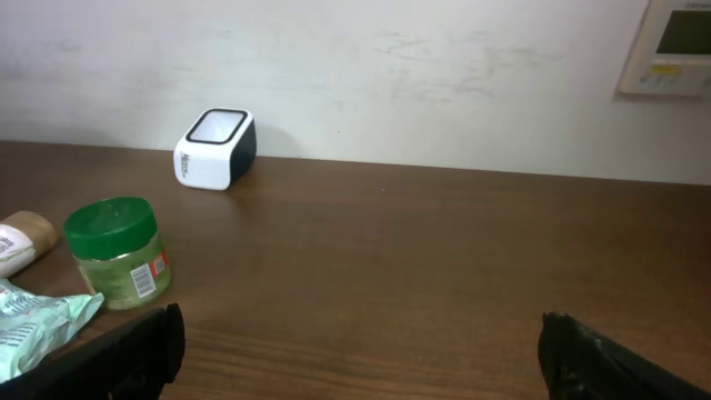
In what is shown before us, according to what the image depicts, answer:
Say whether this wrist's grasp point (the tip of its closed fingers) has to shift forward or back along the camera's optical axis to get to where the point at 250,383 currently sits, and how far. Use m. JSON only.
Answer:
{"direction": "forward", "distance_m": 0.170}

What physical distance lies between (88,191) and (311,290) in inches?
15.60

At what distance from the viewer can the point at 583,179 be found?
0.595 metres

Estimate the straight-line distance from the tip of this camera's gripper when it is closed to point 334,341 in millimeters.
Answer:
222

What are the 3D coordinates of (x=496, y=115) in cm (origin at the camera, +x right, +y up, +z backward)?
(22.9, 13.3, -57.3)

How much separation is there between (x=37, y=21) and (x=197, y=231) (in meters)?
0.482

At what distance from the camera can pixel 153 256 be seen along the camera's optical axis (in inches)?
12.63

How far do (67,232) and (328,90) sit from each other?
0.406 meters

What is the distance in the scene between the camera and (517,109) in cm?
56.5

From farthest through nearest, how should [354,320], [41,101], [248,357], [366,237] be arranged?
[41,101]
[366,237]
[354,320]
[248,357]

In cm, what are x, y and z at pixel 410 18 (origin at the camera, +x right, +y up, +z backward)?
(8.5, 26.2, -52.1)

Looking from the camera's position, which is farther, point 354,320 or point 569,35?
point 569,35

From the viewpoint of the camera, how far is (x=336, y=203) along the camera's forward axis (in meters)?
0.503

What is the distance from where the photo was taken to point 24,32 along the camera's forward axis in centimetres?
59.2

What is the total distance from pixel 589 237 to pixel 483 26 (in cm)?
32.3

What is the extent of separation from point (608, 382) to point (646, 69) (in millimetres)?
620

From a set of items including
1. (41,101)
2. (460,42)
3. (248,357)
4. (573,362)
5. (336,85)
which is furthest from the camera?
(41,101)

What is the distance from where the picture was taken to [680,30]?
1.593ft

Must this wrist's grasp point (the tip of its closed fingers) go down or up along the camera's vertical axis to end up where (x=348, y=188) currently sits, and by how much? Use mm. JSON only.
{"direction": "up", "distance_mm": 50}

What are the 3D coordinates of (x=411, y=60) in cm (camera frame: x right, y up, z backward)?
(9.0, 21.0, -54.8)

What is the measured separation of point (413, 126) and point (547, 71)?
211 mm

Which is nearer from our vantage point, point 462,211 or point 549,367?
point 549,367

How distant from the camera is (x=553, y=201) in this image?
52.6 centimetres

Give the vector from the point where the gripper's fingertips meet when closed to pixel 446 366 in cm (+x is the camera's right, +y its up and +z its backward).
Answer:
(7.4, -9.7, -18.8)

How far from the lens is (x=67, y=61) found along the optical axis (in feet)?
1.993

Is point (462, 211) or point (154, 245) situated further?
point (462, 211)

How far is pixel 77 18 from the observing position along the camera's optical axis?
0.572 metres
